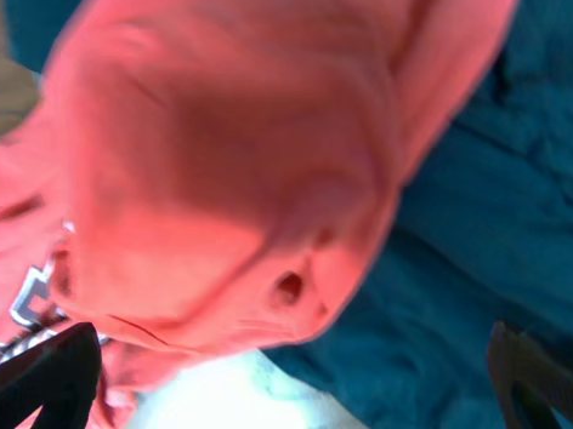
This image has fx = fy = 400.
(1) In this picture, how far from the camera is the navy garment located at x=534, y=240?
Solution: 24.3 centimetres.
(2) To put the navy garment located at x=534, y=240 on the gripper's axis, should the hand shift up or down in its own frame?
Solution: Down.
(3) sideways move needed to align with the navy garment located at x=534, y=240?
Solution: Right: 15.1 centimetres.
